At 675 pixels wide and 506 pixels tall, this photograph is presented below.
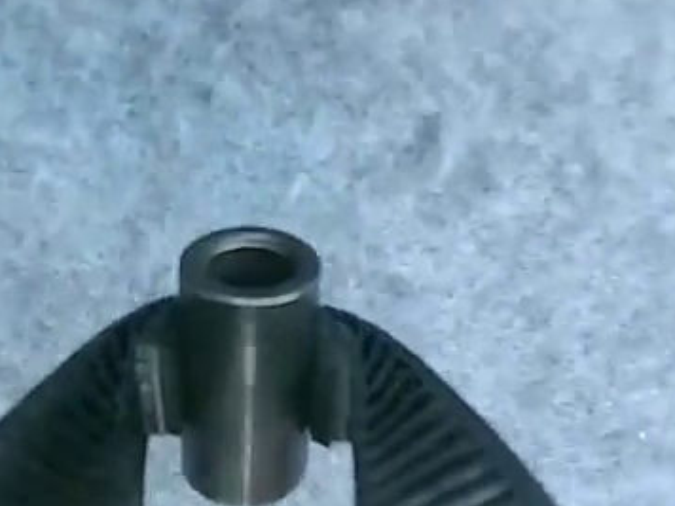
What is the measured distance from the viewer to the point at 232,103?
151 mm

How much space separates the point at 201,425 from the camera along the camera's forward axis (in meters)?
0.12

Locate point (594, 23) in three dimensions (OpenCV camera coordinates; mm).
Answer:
(45, -40, 146)

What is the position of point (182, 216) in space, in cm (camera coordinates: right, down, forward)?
(-2.9, -0.7, 15.9)

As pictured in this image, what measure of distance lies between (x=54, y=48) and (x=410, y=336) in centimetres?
8.5

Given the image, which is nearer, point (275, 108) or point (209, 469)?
point (209, 469)

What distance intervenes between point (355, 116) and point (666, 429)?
3.55 inches

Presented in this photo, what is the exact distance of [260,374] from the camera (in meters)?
0.11

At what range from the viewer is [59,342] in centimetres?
16.7

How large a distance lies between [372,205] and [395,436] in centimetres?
6.4

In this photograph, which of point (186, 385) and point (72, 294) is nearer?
point (186, 385)

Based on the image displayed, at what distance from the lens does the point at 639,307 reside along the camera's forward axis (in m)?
0.17

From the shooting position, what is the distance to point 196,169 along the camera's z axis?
156 millimetres

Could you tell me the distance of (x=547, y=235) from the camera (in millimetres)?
161

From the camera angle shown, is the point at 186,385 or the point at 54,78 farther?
the point at 54,78

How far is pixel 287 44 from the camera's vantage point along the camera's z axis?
14.7 cm
